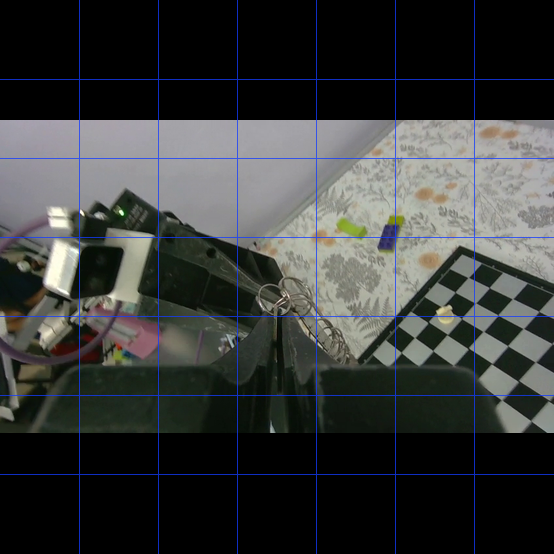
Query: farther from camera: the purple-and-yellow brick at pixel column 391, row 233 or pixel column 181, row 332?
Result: pixel column 181, row 332
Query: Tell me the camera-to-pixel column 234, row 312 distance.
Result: ~22.6 cm
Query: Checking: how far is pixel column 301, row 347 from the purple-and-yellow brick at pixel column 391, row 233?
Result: ~59.3 cm
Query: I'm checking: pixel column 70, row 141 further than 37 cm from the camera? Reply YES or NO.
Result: YES
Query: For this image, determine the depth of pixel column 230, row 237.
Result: ~89.7 cm
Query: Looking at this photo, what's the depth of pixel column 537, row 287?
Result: ~43.6 cm
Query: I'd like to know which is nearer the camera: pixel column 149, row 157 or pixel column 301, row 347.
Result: pixel column 301, row 347
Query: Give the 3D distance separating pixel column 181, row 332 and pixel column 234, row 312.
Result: ~67.8 cm
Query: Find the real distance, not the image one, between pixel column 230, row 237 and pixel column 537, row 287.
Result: ~73.8 cm
